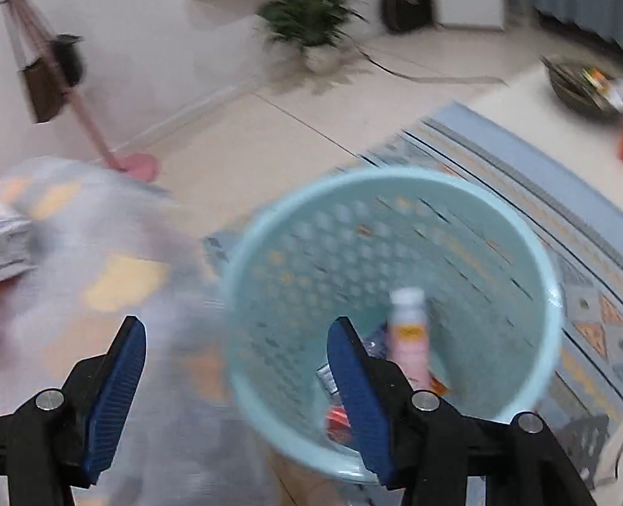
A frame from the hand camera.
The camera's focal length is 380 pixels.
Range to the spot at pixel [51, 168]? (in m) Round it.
0.31 m

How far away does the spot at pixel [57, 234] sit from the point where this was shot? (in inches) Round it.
10 in

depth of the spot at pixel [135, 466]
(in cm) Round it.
14 cm

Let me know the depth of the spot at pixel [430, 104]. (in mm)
1554 mm

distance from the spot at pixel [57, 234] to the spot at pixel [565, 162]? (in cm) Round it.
86 cm

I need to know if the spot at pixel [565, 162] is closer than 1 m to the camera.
yes

